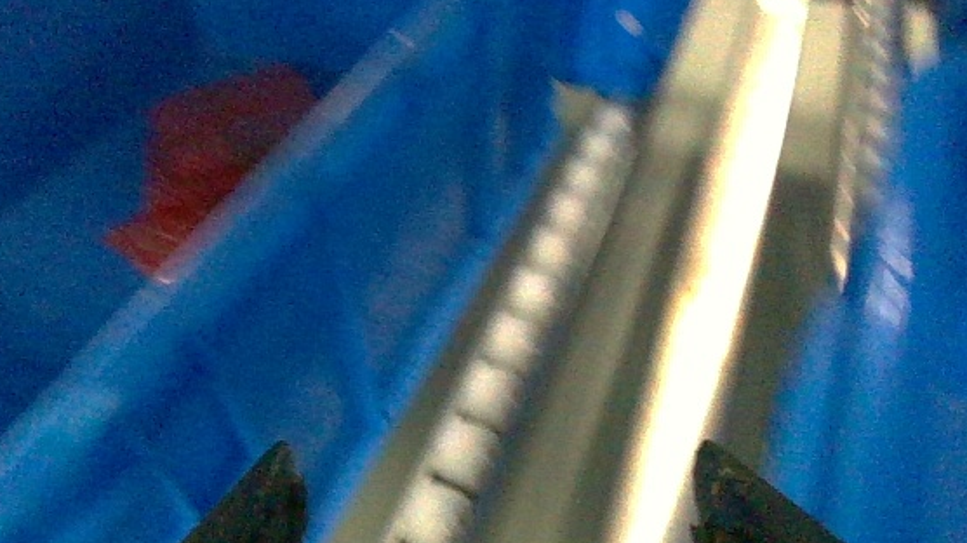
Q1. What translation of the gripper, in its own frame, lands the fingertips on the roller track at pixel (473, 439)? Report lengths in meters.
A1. right 0.011 / down 0.160 / forward 0.192

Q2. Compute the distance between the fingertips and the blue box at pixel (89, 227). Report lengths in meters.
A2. 0.432

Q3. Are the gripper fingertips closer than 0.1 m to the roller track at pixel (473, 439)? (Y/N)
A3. N

